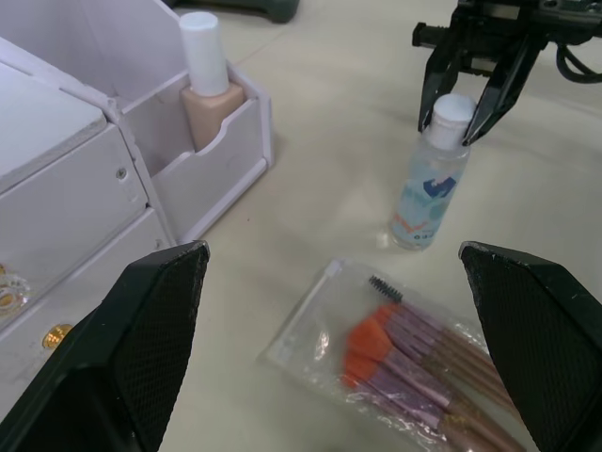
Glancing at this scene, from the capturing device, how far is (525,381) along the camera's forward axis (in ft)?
0.240

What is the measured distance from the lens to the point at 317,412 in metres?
0.195

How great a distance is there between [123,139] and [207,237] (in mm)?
112

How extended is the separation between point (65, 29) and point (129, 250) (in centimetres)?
20.4

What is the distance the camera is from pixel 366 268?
0.839 ft

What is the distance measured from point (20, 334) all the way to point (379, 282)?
19.5 cm

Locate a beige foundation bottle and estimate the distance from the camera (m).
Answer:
(209, 87), 0.242 m

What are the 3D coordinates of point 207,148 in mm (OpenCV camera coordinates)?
(-61, -48, 243)

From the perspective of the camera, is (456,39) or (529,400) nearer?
(529,400)

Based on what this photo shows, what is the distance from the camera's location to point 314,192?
304 millimetres

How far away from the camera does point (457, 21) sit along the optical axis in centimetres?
21.9

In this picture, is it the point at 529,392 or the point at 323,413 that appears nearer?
the point at 529,392

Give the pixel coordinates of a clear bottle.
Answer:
(430, 186)

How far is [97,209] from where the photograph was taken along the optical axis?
0.175 m

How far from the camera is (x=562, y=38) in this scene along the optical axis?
205 millimetres

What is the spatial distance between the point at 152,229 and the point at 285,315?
95 millimetres

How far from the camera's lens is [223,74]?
24.7 centimetres

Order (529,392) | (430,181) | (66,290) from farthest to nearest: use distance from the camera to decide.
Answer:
(430,181), (66,290), (529,392)

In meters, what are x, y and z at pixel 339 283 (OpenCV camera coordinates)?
(0.025, 0.041, 0.248)
